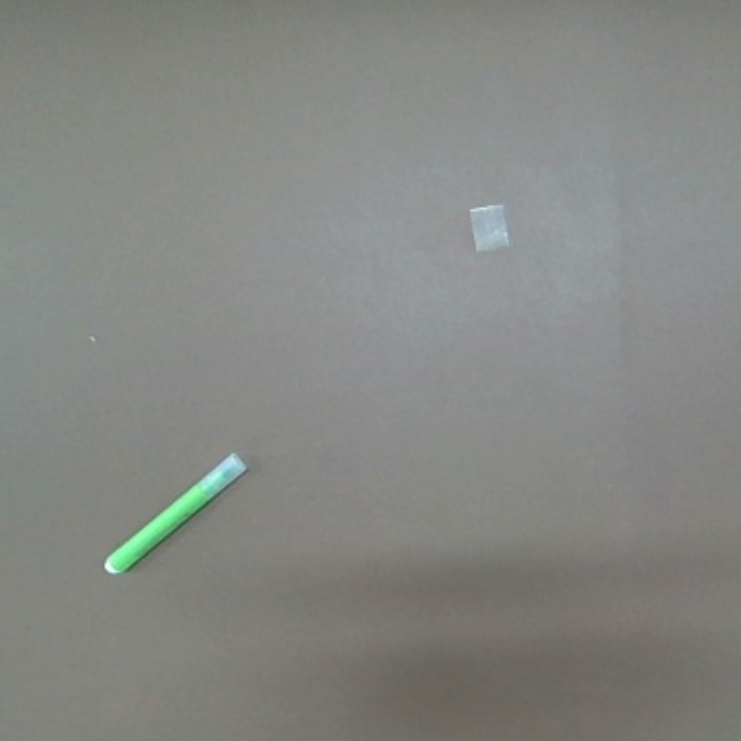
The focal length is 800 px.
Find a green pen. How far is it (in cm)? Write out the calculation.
Location: (181, 510)
Edges: (107, 572), (241, 460)
Apparent size = sqrt((241 - 107)^2 + (572 - 460)^2) = 175 px
Real size ≈ 13.4 cm
Depth = focal length * real size / apparent size = 800 * 13.4 / 175 = 61.3 cm
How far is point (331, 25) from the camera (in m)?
0.552
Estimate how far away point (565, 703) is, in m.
0.606
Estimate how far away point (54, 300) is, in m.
0.582
